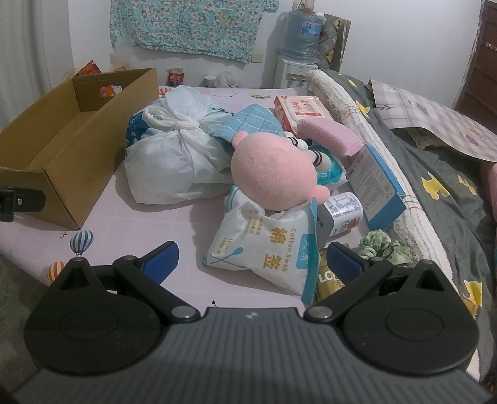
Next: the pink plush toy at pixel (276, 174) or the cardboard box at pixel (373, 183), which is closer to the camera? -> pink plush toy
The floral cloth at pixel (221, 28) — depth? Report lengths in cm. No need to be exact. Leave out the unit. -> 147
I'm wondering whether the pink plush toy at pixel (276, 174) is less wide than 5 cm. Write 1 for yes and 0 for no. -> 0
